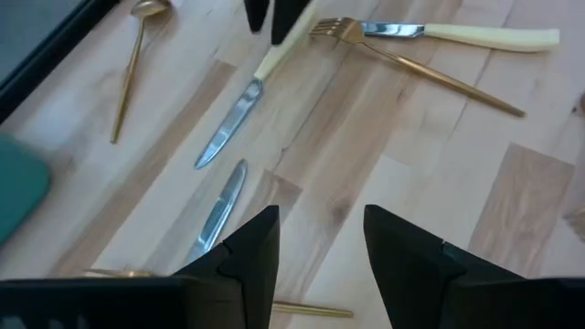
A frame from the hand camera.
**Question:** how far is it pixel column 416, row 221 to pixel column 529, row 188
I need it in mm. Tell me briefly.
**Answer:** About 89 millimetres, straight-line.

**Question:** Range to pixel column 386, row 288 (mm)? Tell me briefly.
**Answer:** 88 millimetres, roughly.

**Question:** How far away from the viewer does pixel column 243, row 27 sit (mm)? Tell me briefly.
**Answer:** 340 millimetres from the camera.

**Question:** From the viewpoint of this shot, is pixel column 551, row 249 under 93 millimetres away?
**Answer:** no

